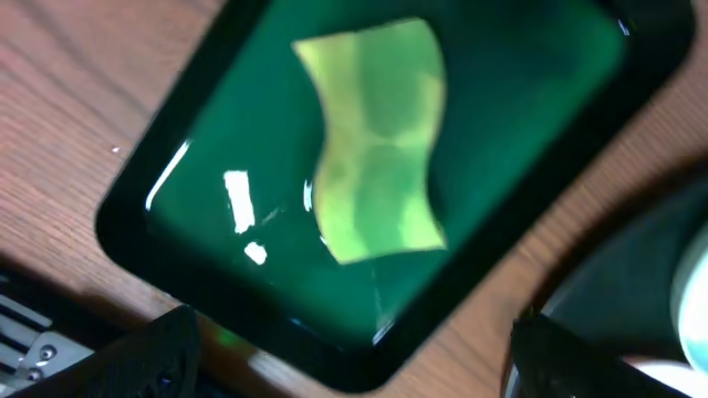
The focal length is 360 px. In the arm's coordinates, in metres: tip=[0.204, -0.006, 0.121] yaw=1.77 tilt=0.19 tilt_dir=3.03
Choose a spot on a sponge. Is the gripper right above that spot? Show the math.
Sponge: at (376, 137)
Going straight down, the gripper lands at: (343, 206)
Offset right in the image ≈ 0.017 m
Offset up in the image ≈ 0.038 m
Image right, in the arm's axes = (cos(yaw), sin(yaw)) = (cos(1.77), sin(1.77)) = (-0.198, 0.980)
Image up, in the arm's axes = (-sin(yaw), cos(yaw)) = (-0.980, -0.198)
Move = offset right × image right + offset up × image up = 0.017 × (-0.198, 0.980) + 0.038 × (-0.980, -0.198) = (-0.041, 0.009) m
New position = tip + move = (0.204, -0.006) + (-0.041, 0.009) = (0.163, 0.003) m
Distance to move = √((-0.041)² + 0.009²) = 0.042 m
Lined up (within 0.02 m)? 0.042 ≥ 0.02, so no
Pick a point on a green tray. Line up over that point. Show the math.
Green tray: at (520, 133)
Going straight down, the gripper lands at: (343, 206)
Offset right in the image ≈ 0.107 m
Offset up in the image ≈ 0.040 m
Image right, in the arm's axes = (cos(yaw), sin(yaw)) = (cos(1.77), sin(1.77)) = (-0.198, 0.980)
Image up, in the arm's axes = (-sin(yaw), cos(yaw)) = (-0.980, -0.198)
Move = offset right × image right + offset up × image up = 0.107 × (-0.198, 0.980) + 0.040 × (-0.980, -0.198) = (-0.060, 0.097) m
New position = tip + move = (0.204, -0.006) + (-0.060, 0.097) = (0.144, 0.091) m
Distance to move = √((-0.060)² + 0.097²) = 0.114 m
Lined up already (within 0.02 m)? 0.114 ≥ 0.02, so no
